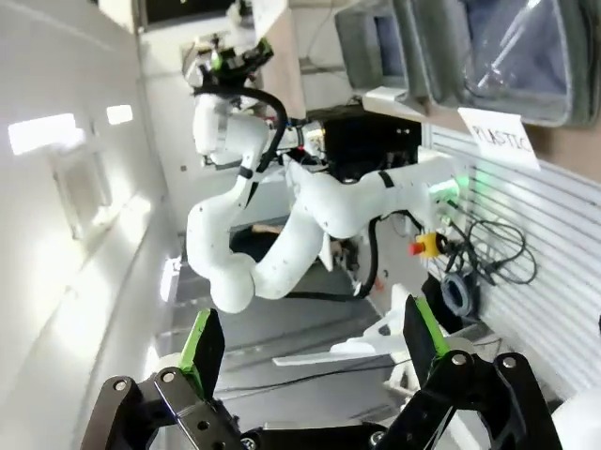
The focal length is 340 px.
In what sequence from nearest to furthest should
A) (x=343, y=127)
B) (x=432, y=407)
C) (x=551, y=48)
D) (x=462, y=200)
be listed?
(x=432, y=407), (x=551, y=48), (x=462, y=200), (x=343, y=127)

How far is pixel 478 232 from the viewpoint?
2.093ft

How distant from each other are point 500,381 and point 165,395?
98 mm

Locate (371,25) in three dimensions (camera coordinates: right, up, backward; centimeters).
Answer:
(17.2, 47.2, -66.0)

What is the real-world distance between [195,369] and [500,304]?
67.1 centimetres

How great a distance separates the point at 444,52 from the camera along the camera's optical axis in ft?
1.50

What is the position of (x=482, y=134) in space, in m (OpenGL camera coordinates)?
(0.261, 0.141, -0.416)

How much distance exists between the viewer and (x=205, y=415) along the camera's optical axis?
3.11 inches

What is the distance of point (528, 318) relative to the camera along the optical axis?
51.8 cm

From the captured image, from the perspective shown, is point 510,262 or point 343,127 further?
point 343,127

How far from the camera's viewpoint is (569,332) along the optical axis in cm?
41.2

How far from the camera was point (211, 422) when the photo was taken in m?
0.08

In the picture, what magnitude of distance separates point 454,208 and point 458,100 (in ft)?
0.94

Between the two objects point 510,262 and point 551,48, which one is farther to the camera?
point 510,262

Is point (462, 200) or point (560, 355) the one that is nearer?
point (560, 355)

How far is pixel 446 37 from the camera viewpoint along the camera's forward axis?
442 millimetres

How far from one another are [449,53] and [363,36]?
28.9 cm

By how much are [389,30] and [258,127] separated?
1.165 ft

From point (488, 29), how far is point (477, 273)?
469 mm

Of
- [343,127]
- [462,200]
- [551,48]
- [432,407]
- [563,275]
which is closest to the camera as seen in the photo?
[432,407]

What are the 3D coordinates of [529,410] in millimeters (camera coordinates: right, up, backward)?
(61, -45, -66)

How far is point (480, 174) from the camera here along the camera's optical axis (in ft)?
2.00

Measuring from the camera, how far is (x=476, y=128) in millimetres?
418
